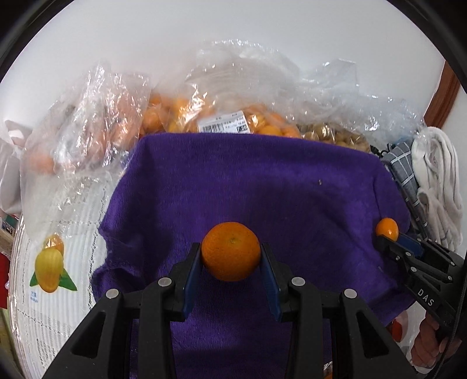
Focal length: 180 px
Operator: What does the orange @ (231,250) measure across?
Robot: About 3.8 cm, judging by the image.
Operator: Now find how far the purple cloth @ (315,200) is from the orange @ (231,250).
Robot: Around 12.3 cm.
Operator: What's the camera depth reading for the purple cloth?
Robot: Its depth is about 17.9 cm.
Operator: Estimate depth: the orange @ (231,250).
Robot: Roughly 10.2 cm from the viewpoint.
